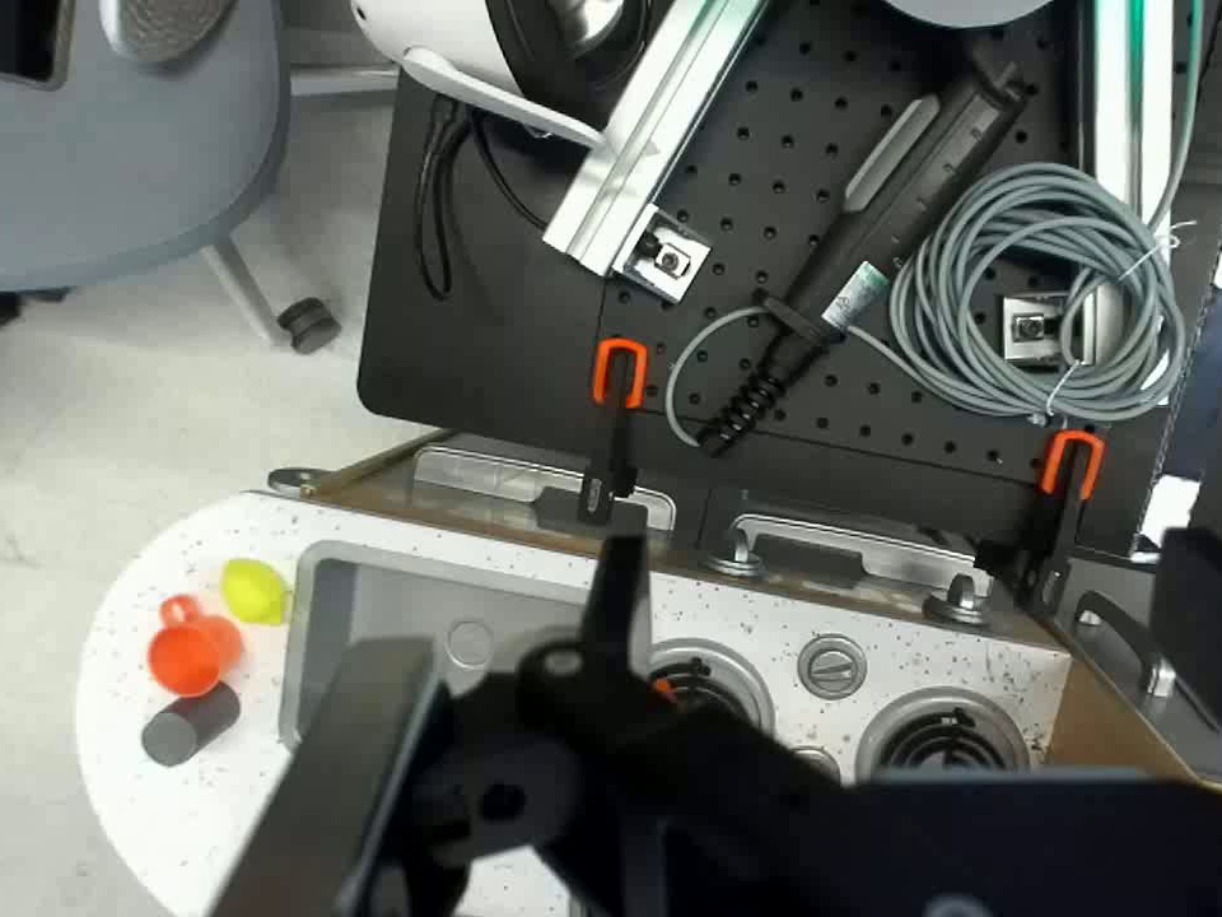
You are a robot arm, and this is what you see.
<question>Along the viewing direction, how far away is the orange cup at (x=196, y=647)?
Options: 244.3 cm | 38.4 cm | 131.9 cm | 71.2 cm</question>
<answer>71.2 cm</answer>
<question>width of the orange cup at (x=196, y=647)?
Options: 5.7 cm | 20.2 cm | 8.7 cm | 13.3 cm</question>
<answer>5.7 cm</answer>
